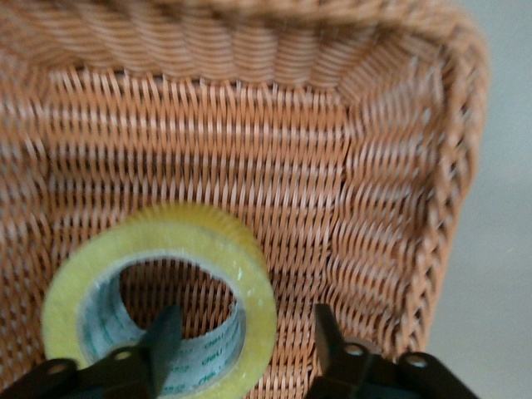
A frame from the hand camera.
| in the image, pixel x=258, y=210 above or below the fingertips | above |
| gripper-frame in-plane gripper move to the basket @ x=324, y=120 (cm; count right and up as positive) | +4, +10 |
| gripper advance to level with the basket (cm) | 3 |
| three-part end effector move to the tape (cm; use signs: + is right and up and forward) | -1, -3, +1 |
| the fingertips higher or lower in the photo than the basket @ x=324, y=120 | lower |
